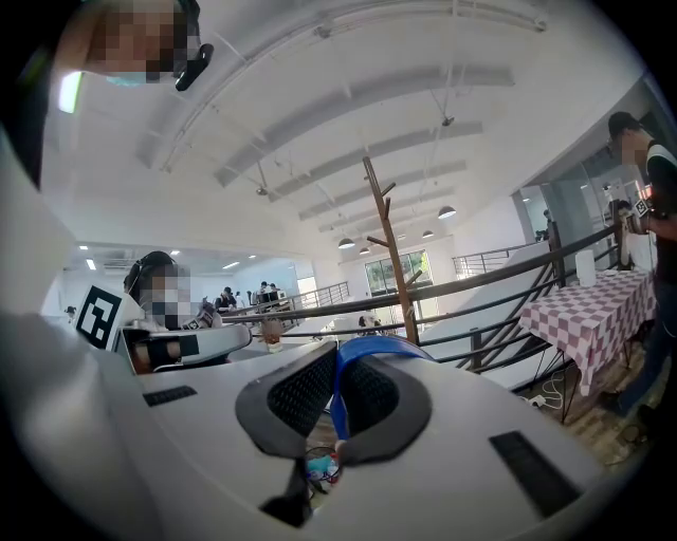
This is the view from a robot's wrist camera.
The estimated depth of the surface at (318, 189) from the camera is 4038 millimetres.
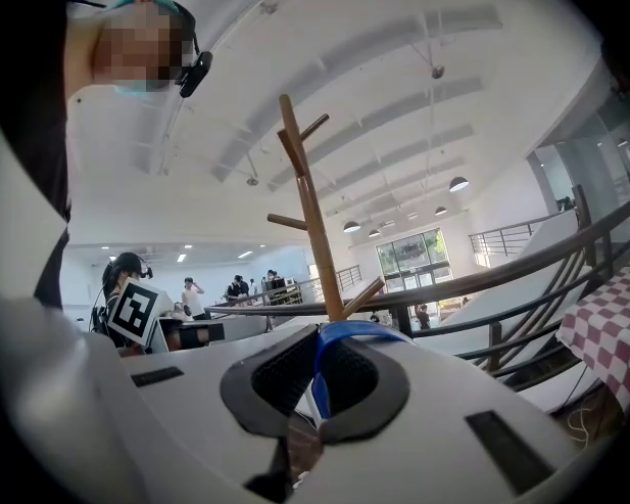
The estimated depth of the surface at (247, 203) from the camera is 3562 millimetres.
